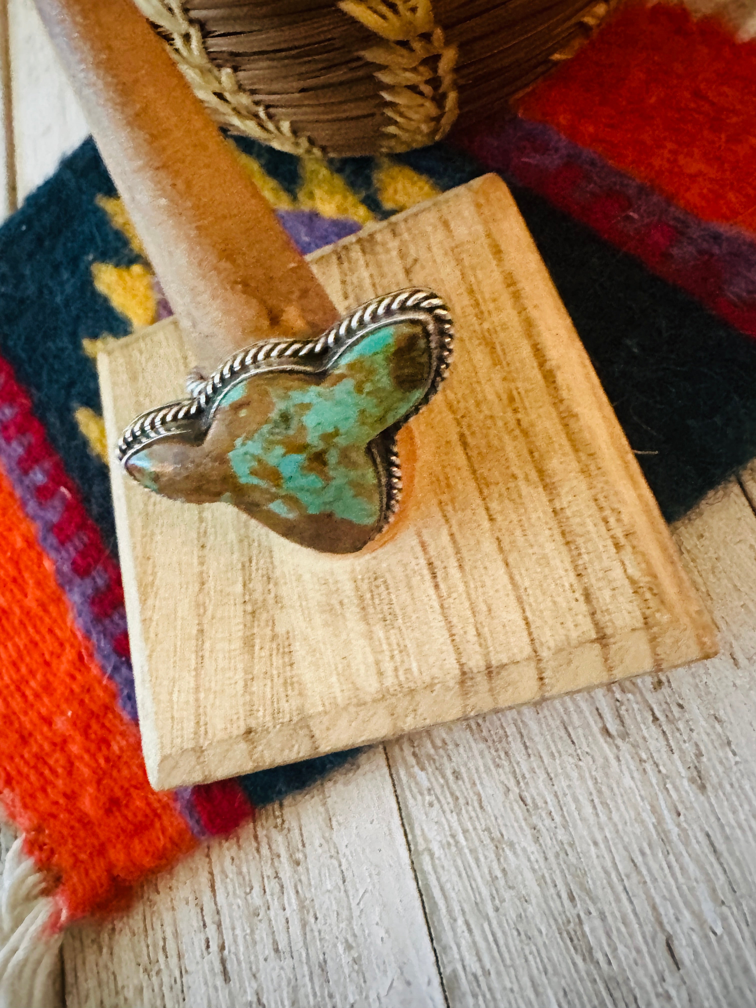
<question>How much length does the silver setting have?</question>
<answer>3.3cm</answer>
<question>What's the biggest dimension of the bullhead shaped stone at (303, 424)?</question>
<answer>3.2cm</answer>
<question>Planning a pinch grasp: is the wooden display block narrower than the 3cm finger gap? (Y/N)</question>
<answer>N</answer>
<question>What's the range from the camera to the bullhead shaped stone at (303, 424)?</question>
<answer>11.6cm</answer>
